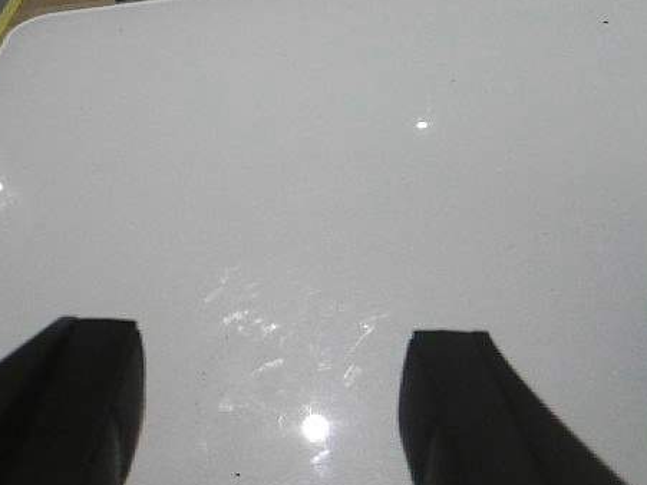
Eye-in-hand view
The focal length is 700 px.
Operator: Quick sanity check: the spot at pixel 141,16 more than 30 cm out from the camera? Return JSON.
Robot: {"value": true}
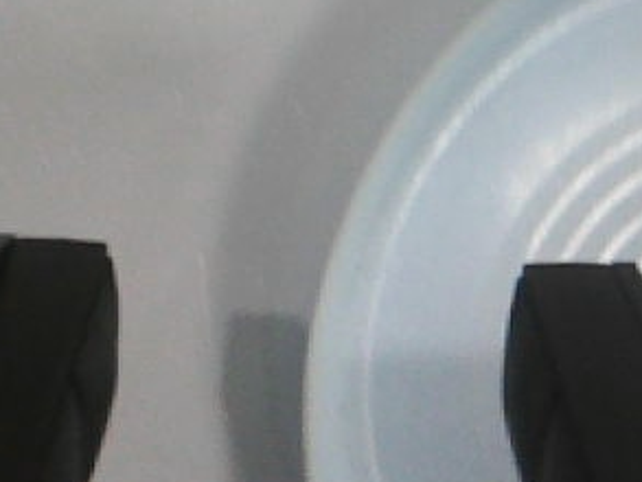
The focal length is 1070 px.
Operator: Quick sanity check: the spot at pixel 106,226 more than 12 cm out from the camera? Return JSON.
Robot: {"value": true}
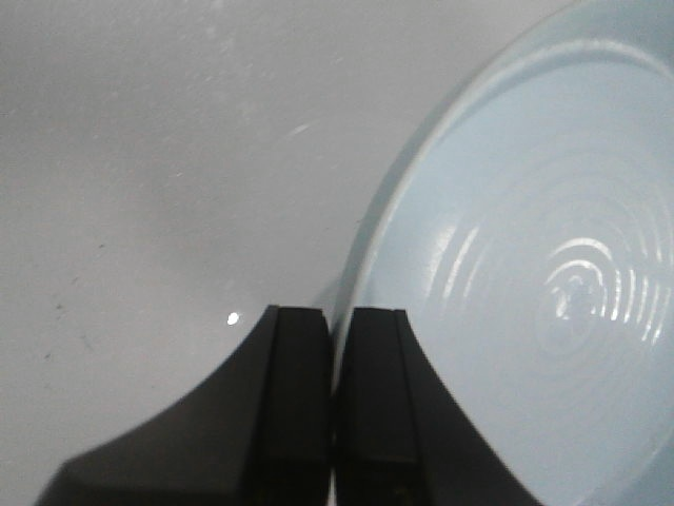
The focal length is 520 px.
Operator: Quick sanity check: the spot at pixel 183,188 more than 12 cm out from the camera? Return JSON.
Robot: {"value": true}
